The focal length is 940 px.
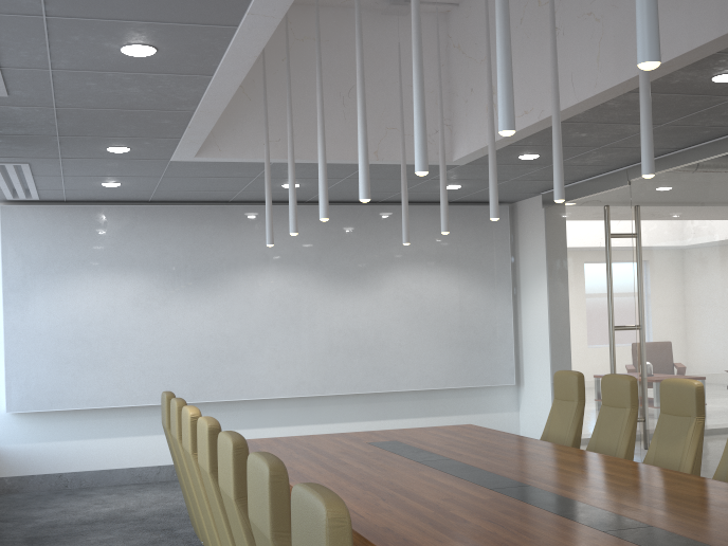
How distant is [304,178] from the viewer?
10.3 m

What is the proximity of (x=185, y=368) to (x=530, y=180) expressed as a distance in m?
4.78

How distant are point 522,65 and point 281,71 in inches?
93.6

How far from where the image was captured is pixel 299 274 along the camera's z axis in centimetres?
1210

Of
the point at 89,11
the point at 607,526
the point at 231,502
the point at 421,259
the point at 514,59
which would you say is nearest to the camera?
the point at 231,502

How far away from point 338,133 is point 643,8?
6.44m

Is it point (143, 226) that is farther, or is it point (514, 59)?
point (143, 226)

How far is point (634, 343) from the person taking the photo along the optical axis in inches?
407

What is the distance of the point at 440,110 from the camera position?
813cm

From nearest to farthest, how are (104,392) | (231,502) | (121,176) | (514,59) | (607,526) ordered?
(231,502), (607,526), (514,59), (121,176), (104,392)

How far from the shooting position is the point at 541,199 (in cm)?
1242

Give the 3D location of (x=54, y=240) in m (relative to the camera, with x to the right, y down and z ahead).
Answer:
(-3.72, -0.39, 11.25)

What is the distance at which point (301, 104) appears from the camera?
9.14 metres

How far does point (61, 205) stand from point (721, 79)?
773cm

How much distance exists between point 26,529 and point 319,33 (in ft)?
18.3

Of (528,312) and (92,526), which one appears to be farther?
(528,312)

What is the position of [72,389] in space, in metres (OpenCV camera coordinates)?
(-3.51, 1.41, 11.19)

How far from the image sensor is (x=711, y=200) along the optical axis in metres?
9.06

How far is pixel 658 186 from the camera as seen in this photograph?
9.88 m

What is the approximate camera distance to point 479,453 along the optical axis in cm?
686

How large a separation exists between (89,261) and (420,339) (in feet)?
14.3

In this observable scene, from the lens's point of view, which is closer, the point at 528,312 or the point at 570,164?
the point at 570,164

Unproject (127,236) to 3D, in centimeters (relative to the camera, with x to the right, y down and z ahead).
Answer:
(-290, -45, 1150)
